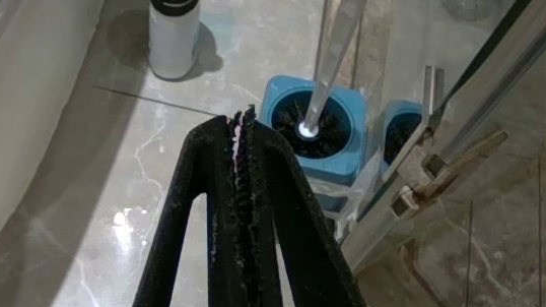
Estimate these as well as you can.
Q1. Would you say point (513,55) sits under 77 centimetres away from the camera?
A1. yes

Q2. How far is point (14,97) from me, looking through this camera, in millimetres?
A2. 657 millimetres or so.

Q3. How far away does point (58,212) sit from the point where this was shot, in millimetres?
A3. Estimated at 730 millimetres.

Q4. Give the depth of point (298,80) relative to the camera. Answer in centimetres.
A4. The depth is 66.6 centimetres.

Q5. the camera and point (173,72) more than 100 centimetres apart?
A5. no

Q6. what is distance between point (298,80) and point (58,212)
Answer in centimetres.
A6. About 31.5 centimetres.

